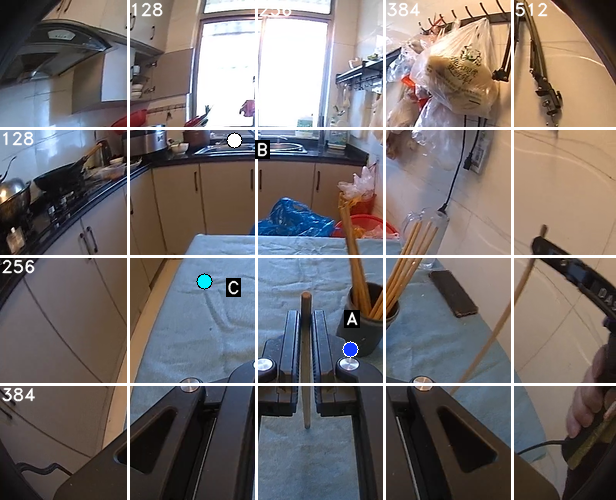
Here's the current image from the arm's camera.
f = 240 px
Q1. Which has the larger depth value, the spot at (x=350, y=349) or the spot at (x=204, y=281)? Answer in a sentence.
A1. Out of the spot at (x=350, y=349) and the spot at (x=204, y=281), the one further from the camera is the spot at (x=204, y=281).

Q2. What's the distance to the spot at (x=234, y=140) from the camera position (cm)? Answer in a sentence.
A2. Seen from the camera, the spot at (x=234, y=140) lies at a depth of 168.9 centimetres.

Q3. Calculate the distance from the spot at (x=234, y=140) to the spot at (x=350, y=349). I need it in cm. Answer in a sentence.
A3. Measured in 3D, the distance from the spot at (x=234, y=140) to the spot at (x=350, y=349) is 183.9 centimetres.

